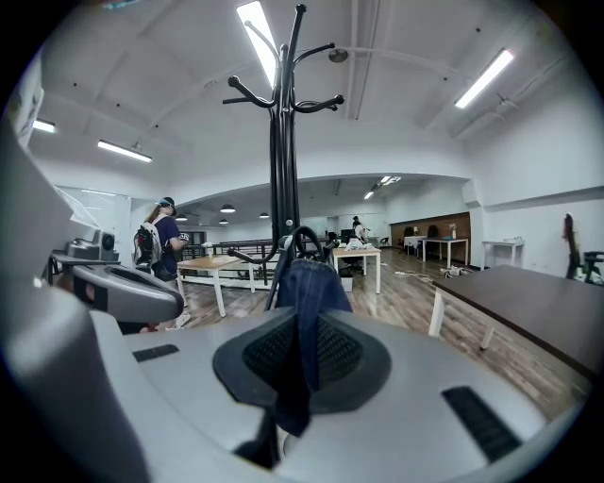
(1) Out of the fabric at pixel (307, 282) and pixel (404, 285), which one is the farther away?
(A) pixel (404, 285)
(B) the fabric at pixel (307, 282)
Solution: A
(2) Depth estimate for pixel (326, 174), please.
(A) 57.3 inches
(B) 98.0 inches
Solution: B
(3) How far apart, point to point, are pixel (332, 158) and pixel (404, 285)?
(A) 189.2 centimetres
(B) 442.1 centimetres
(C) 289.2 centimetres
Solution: C
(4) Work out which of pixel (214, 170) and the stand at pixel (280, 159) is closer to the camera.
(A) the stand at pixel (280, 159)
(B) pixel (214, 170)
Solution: A
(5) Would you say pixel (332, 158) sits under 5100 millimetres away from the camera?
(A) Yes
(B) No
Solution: A
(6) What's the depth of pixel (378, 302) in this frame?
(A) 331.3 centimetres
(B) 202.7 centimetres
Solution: B
